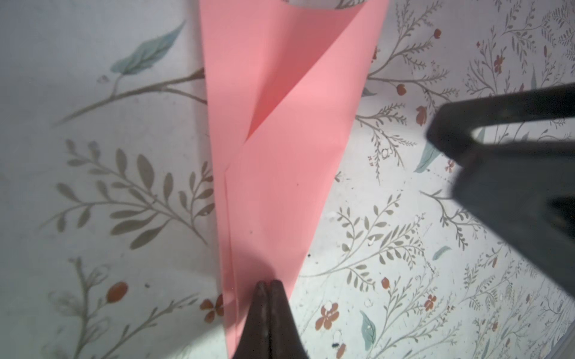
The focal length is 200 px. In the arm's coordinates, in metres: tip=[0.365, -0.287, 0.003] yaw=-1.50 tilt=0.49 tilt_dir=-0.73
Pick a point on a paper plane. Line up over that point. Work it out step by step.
Paper plane: pixel (280, 155)
Where the gripper would land: (265, 286)
Error right in the image ~ 0.006 m
Error up in the image ~ 0.060 m
Image right, in the arm's axes = (cos(yaw), sin(yaw)) = (cos(-1.50), sin(-1.50)) = (0.071, -0.997)
Image up, in the arm's axes = (-sin(yaw), cos(yaw)) = (0.997, 0.071)
Move = error right * image right + error up * image up = 0.006 * (0.071, -0.997) + 0.060 * (0.997, 0.071) = (0.060, -0.002) m
Goal = tip + move = (0.365, -0.287) + (0.060, -0.002) = (0.425, -0.289) m
Distance to move = sqrt(0.060**2 + (-0.002)**2) = 0.060 m
Lined up already (within 0.02 m)? 0.060 >= 0.02, so no
